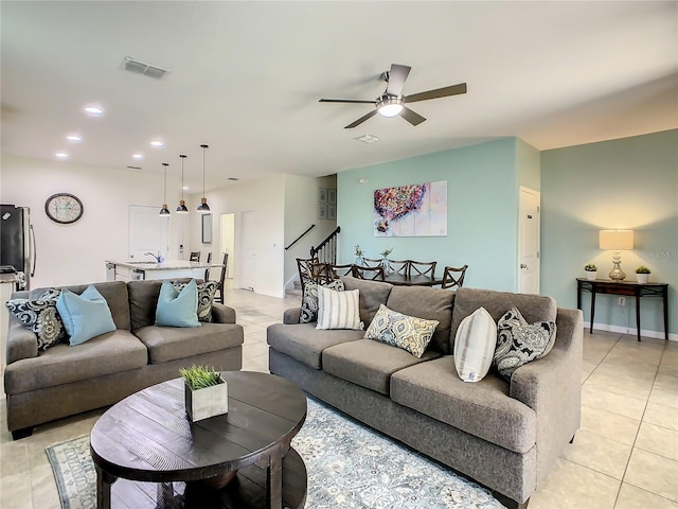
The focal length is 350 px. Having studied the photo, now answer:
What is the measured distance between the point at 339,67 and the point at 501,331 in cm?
241

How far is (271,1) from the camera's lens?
2.18 meters

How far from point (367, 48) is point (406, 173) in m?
3.87

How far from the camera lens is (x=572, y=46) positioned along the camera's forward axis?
2.69 metres

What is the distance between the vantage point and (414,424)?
206cm

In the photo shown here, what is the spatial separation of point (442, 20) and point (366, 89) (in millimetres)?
1150

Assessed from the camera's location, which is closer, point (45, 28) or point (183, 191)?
point (45, 28)

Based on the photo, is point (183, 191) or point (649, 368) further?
point (183, 191)

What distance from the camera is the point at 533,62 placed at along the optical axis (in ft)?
9.59

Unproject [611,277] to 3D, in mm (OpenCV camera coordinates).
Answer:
(3878, 324, 5043)

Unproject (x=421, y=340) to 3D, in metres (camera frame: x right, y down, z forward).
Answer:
(0.58, 0.61, 2.52)

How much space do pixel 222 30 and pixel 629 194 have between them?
18.4 feet

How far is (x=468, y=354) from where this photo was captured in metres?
2.03

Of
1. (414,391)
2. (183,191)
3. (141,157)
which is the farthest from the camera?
(183,191)

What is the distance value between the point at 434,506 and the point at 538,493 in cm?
58

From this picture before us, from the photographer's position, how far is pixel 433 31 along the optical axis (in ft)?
8.16

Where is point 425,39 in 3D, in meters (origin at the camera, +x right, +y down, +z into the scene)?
(0.63, -1.57, 2.59)

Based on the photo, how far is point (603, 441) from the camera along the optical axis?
2328 mm

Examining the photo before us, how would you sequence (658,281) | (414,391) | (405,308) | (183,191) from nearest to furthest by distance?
(414,391) < (405,308) < (658,281) < (183,191)

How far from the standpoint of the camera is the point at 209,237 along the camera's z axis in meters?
10.8

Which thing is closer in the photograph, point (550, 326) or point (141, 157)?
point (550, 326)

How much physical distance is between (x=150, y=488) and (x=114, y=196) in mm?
7534

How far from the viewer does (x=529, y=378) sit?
5.69 feet
